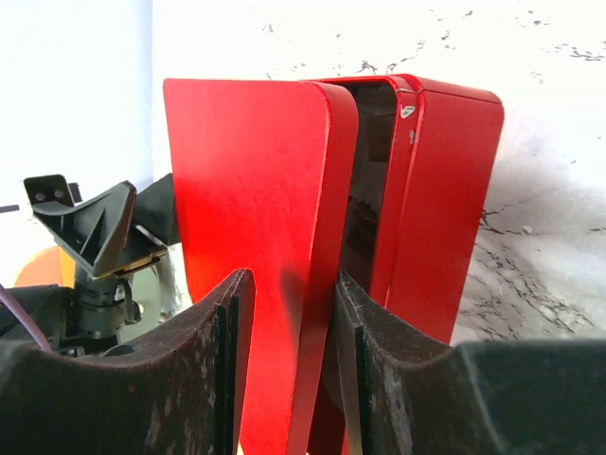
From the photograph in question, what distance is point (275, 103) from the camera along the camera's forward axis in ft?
0.45

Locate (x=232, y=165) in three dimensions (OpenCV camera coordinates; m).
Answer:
(-0.036, -0.032, 0.183)

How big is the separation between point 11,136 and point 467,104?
771 mm

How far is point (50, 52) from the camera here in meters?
0.62

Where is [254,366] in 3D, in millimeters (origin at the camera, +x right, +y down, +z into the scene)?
(-25, 67, 181)

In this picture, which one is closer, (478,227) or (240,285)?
(240,285)

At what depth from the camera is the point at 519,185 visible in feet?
0.53

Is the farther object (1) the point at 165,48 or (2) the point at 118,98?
(2) the point at 118,98

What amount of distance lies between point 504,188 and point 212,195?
152 millimetres

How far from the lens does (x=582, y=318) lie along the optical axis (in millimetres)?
144

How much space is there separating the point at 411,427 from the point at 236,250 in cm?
15.1

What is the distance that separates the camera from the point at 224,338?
0.314ft

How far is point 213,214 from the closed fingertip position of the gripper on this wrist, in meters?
0.09

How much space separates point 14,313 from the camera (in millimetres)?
337

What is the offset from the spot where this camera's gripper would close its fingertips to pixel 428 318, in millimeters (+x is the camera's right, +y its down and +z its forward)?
(64, 22, 26)

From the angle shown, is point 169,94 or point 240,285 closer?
point 240,285

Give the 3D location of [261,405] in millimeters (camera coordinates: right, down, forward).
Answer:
(-21, 84, 178)

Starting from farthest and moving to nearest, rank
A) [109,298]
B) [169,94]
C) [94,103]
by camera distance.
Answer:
[94,103], [109,298], [169,94]

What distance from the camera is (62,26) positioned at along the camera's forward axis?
61.9 centimetres

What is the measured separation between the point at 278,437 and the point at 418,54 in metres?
0.20

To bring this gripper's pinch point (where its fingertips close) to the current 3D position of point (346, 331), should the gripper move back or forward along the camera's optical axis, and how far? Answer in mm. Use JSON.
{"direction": "back", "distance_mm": 53}

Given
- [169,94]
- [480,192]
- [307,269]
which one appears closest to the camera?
[307,269]

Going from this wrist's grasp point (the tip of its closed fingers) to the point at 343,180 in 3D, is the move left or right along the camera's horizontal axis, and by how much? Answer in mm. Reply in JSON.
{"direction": "right", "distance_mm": 18}

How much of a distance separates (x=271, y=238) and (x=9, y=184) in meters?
0.74

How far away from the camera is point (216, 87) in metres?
0.19

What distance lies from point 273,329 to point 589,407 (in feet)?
0.45

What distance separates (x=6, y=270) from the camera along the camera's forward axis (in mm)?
713
